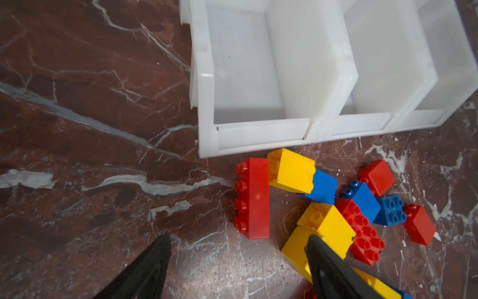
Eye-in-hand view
Dragging the mouse pointer from the long red brick at (254,199) to the yellow block at (328,225) in this image, which way would it move, right or left? Format: JSON
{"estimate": "right"}
If you extend the line from the yellow block at (328,225) through the long red brick at (254,199) beyond the long red brick at (254,199), does it keep heading left or right horizontally? Format: JSON
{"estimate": "left"}
